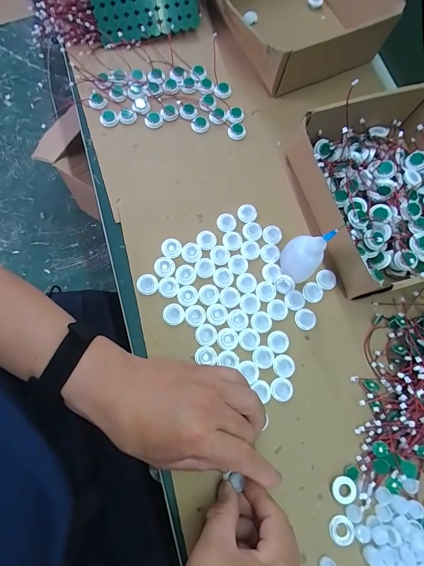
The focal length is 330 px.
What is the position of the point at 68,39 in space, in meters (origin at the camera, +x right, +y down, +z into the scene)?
(-0.198, -0.335, 0.418)

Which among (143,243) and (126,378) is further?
(143,243)

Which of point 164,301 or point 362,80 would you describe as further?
point 362,80

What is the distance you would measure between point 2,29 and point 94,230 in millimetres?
1035

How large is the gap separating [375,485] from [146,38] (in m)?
0.59

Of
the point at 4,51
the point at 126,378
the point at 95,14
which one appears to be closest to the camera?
the point at 126,378

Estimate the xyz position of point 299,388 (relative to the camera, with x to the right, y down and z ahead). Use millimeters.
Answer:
(91, 110, 354)

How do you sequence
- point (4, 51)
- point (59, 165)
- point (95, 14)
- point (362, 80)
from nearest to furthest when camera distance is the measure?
1. point (95, 14)
2. point (362, 80)
3. point (59, 165)
4. point (4, 51)

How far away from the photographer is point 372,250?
1.219 feet

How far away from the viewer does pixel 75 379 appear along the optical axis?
276 millimetres

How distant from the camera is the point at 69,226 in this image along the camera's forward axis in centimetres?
110.1

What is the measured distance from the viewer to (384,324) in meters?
0.38

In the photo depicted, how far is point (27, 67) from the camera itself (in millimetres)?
1233

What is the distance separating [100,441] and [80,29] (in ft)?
1.70

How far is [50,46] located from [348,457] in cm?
166.1

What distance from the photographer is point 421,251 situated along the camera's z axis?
366 millimetres

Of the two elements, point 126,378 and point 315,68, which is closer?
point 126,378

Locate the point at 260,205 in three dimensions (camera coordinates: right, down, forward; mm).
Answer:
(58, -95, 394)

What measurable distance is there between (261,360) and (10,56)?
1.62 metres

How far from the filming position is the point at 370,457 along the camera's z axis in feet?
1.12

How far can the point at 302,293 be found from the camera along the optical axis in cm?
37.4

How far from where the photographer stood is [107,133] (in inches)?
15.62

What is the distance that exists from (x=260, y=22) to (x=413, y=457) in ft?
1.94
